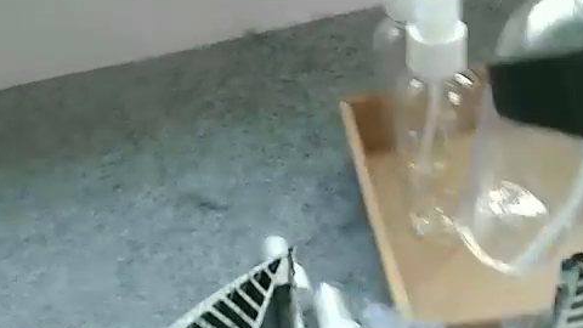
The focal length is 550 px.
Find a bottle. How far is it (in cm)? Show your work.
Location: (430, 100)
Edges: (399, 92), (463, 100)
Apparent span = √((463 - 399)² + (100 - 92)²) = 64 px
Actual span ≈ 2.8 cm
Depth = focal length × actual span / apparent span = 550 × 2.8 / 64 = 24.1 cm
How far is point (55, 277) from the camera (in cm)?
32.8
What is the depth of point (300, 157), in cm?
35.8
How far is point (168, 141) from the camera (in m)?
0.394
